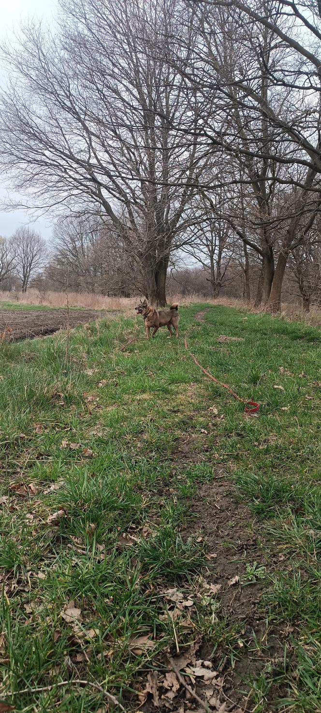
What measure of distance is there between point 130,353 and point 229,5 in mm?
6288

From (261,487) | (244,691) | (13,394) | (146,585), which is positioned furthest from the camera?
(13,394)

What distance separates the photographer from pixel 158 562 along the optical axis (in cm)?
174

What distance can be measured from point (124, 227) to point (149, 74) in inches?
185

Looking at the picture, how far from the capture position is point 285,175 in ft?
38.3

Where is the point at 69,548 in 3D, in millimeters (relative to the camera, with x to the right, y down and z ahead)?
(-525, 1114, 1841)

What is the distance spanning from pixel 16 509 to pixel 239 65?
7138 mm

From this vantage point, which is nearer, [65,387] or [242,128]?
[65,387]

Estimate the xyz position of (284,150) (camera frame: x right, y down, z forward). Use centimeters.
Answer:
(274, -454, 699)

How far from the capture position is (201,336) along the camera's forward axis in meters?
8.13

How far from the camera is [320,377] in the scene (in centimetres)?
467

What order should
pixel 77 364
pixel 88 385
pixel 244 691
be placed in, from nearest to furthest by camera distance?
pixel 244 691
pixel 88 385
pixel 77 364

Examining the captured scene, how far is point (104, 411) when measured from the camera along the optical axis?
3.76m

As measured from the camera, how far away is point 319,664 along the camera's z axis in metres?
1.24

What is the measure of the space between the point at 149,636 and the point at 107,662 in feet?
0.67

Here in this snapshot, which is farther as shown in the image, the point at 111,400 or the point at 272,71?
the point at 272,71

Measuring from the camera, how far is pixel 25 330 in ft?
28.9

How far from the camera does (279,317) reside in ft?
36.4

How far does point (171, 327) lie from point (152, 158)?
429 cm

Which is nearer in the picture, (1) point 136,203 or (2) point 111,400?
(2) point 111,400

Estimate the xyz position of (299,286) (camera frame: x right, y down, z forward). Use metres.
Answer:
(7.87, -3.93, 17.94)

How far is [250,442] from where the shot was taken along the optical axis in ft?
9.86

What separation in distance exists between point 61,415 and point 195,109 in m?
5.47
